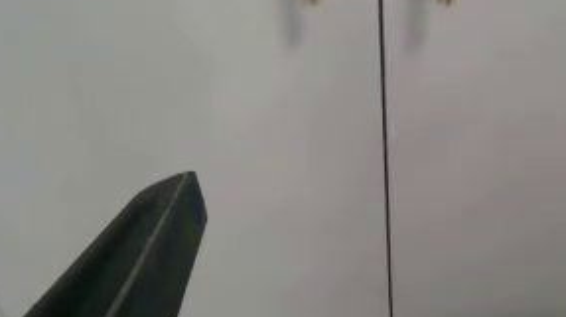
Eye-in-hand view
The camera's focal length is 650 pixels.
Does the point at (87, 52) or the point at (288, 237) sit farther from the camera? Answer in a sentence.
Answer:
Of the point at (87, 52) and the point at (288, 237), the camera is farther from the point at (288, 237).
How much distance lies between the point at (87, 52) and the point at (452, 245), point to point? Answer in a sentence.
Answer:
A string stretched from the point at (87, 52) to the point at (452, 245) would measure 31.9cm.
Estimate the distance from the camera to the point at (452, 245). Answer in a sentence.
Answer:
The range from the camera to the point at (452, 245) is 54.1cm.
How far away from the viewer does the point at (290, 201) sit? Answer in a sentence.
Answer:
The depth of the point at (290, 201) is 52.9cm.
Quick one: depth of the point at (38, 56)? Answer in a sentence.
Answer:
From where the picture was taken, the point at (38, 56) is about 47.3cm away.
